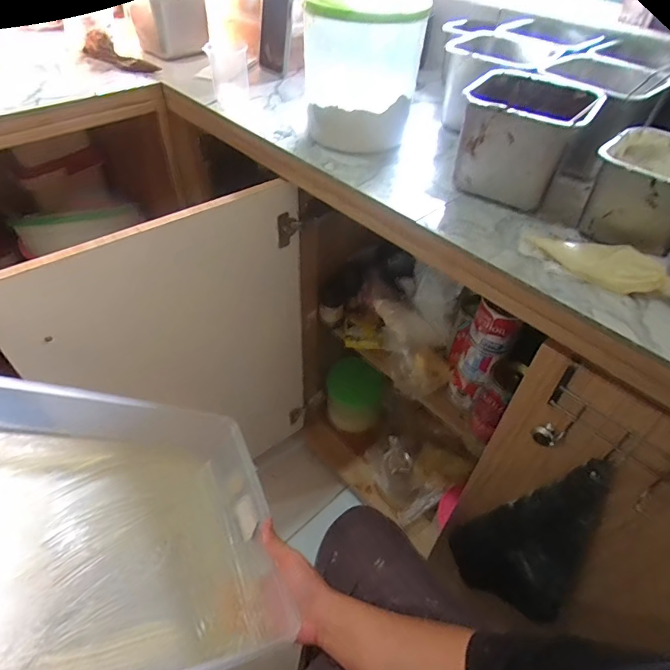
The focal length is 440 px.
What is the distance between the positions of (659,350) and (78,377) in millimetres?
899

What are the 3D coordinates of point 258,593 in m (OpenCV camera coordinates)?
(-0.090, 0.303, 0.521)

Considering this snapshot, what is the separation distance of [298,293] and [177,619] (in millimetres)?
550

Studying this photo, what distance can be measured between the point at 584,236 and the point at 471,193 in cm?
14.1

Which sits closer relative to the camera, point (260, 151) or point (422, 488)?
point (260, 151)

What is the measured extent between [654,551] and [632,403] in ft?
0.573

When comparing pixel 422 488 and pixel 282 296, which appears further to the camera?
pixel 422 488

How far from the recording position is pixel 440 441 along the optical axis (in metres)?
1.019

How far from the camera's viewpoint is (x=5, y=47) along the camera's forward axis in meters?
0.860

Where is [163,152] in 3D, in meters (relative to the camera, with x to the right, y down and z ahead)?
(-0.337, -0.358, 0.873)

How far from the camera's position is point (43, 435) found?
1.581 ft

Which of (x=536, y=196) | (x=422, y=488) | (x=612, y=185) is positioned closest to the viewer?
(x=612, y=185)

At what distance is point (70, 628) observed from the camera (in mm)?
381

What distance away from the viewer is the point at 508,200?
53.5 cm

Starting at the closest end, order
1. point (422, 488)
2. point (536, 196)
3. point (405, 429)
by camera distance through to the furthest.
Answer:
point (536, 196) < point (422, 488) < point (405, 429)

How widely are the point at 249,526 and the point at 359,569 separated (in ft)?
0.467

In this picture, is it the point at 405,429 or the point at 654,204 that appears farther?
the point at 405,429

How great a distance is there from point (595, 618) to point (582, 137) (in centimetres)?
57.7

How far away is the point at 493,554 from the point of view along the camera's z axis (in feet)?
2.097

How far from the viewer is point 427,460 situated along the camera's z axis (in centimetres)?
105.5

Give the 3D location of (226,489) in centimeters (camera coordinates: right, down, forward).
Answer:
(-14.6, 20.8, 59.6)

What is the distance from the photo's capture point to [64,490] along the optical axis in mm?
458

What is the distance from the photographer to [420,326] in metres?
0.871
